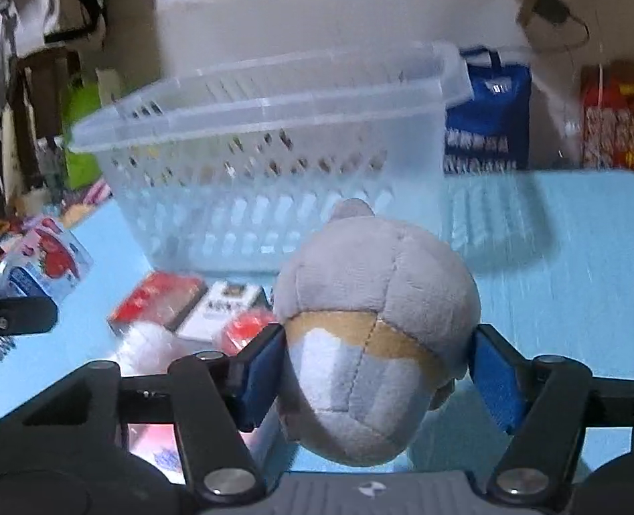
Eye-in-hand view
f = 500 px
Input: Estimate the real-world distance between the surface at (106, 159) and the plush near (376, 338). Measure in centimeters.
Output: 28.8 cm
Input: Estimate the real-world distance between the surface at (341, 44) and the surface at (248, 126). Measure in centimeters.
Output: 87.4 cm
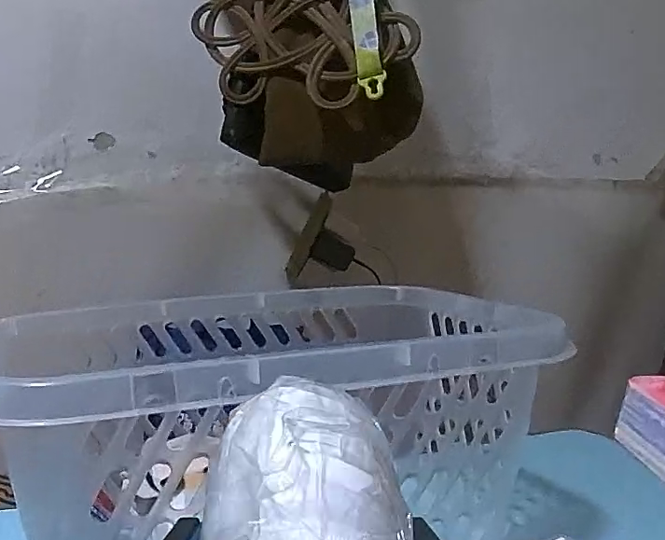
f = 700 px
Input: Estimate the real-world distance between the surface at (183, 124) and the wall near (152, 57). Measure in centimeters.
Output: 12.2 cm
Input: Estimate the real-world distance between the surface at (13, 50) and the surface at (102, 186). Measure in centimeters.
Output: 26.9 cm
